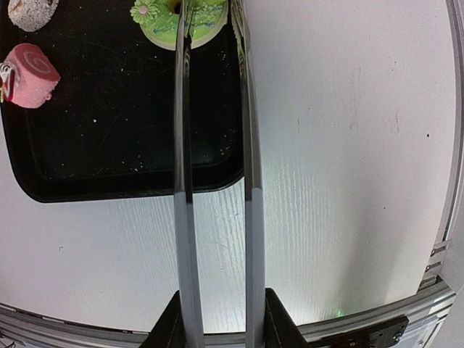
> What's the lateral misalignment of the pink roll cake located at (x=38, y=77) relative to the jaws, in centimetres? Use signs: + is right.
-15.4
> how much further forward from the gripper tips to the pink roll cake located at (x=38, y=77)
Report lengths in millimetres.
115
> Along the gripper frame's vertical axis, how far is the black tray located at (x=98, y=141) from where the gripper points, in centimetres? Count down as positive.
-2.4
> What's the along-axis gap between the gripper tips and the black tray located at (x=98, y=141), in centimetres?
13.7
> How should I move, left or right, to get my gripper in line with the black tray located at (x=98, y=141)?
left
